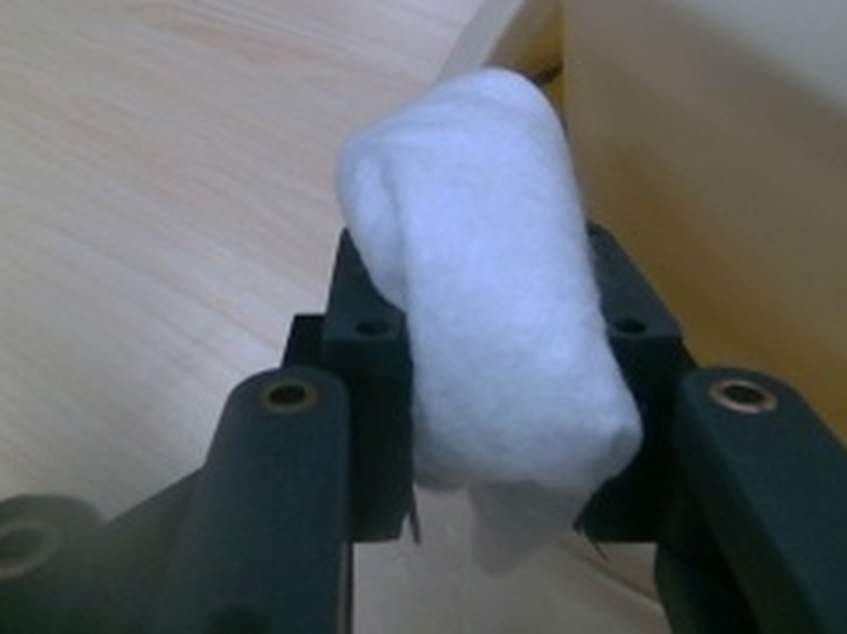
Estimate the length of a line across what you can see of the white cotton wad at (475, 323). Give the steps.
True size ≈ 2.1 cm
Opposite edges: (410, 341), (596, 291)
Size in pixels = sqrt((596 - 410)^2 + (341 - 291)^2) = 193 px
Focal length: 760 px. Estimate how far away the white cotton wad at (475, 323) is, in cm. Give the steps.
Depth = focal length * true size / size in pixels = 760 * 2.1 / 193 = 8.3 cm
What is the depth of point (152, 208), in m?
0.316
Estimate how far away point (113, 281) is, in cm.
29.8
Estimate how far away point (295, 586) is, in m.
0.050
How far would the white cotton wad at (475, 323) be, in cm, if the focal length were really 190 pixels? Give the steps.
Depth = focal length * true size / size in pixels = 190 * 2.1 / 193 = 2.1 cm
